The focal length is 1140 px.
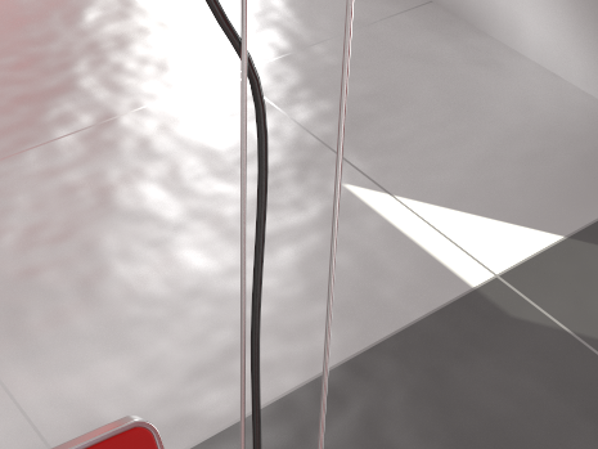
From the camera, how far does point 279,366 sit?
3.39 m

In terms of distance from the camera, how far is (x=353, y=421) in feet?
10.6

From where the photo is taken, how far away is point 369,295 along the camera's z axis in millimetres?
3640

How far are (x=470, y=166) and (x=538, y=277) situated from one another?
620 mm

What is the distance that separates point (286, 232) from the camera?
12.7ft

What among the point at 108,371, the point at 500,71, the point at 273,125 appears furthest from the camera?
the point at 500,71

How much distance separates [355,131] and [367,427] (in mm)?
1449

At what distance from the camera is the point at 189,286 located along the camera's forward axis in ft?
12.0

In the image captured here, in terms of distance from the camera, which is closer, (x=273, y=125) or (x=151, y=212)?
(x=151, y=212)

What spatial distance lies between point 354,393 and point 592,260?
1021mm

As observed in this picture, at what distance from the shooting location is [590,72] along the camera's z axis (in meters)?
4.55

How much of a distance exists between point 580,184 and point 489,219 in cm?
42

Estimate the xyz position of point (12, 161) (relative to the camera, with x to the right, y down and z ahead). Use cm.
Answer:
(-103, -23, 412)

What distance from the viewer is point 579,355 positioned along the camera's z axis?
136 inches

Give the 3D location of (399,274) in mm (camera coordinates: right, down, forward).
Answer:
(327, 163, 3720)

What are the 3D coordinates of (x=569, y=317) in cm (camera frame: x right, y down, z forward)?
(85, 29, 359)

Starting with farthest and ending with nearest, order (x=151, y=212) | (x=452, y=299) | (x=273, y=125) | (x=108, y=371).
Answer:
(x=273, y=125) → (x=151, y=212) → (x=452, y=299) → (x=108, y=371)

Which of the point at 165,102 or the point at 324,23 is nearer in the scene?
the point at 165,102

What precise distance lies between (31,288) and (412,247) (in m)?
1.25

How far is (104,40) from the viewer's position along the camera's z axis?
4.80m

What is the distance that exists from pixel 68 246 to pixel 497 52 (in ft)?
6.84

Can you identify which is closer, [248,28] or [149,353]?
[149,353]

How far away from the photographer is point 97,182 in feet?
13.3
